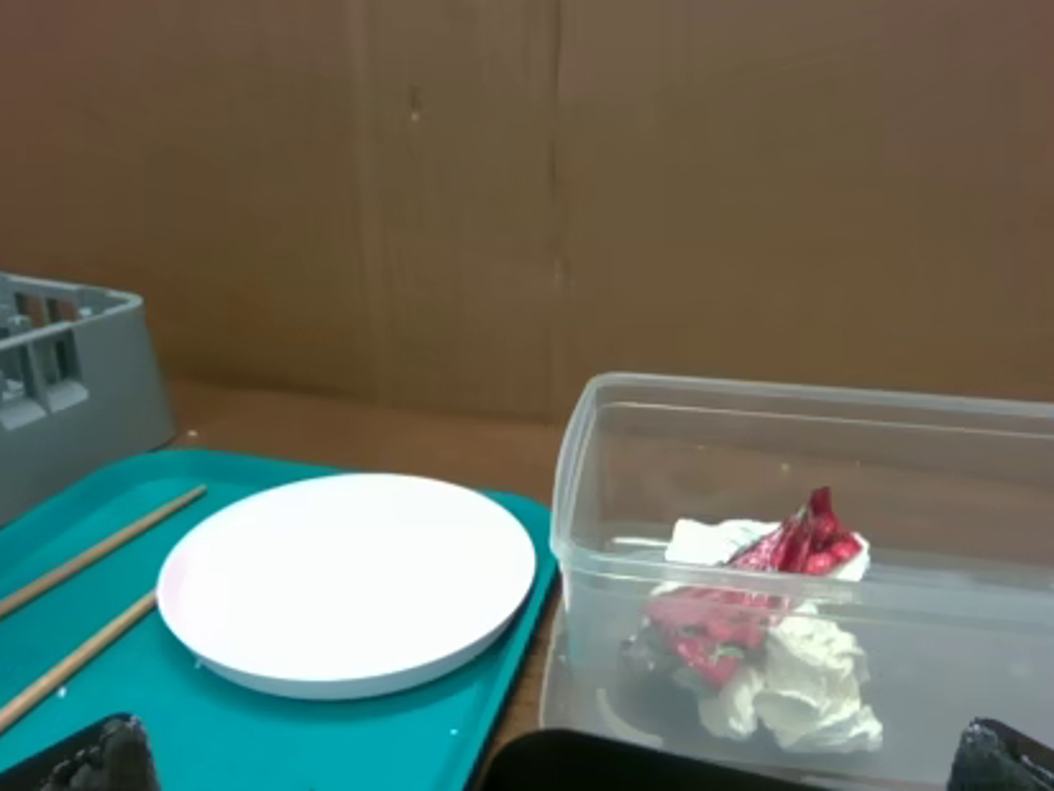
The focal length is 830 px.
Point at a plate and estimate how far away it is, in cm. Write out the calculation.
Pixel: (346, 579)
Opposite edges: (159, 586), (530, 586)
Apparent size = 530 − 159 = 371 px
Physical size ≈ 17.9 cm
Distance = focal length × physical size / apparent size = 830 × 17.9 / 371 = 40.0 cm
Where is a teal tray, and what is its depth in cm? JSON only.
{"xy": [313, 784], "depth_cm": 31.9}
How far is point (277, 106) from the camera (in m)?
0.595
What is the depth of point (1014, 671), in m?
0.284
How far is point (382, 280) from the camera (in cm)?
63.3
